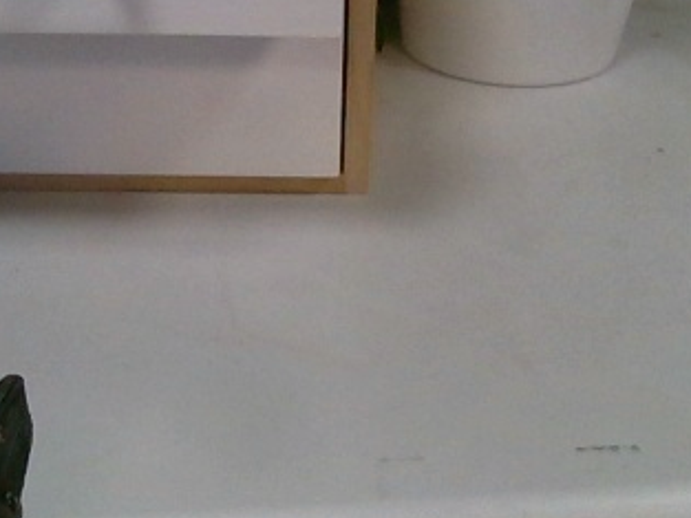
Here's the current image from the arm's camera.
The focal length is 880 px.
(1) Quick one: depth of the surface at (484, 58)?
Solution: Looks like 0.525 meters.
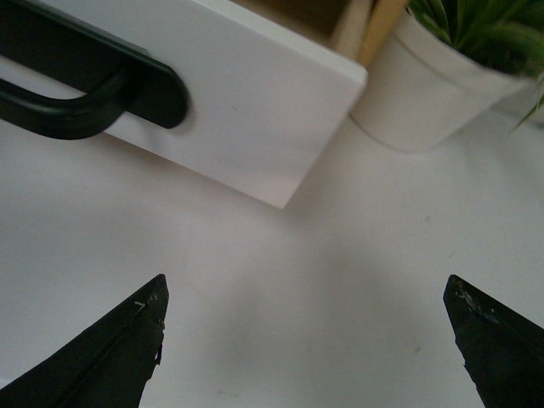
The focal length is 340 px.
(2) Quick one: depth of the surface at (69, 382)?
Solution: Looks like 0.060 meters.
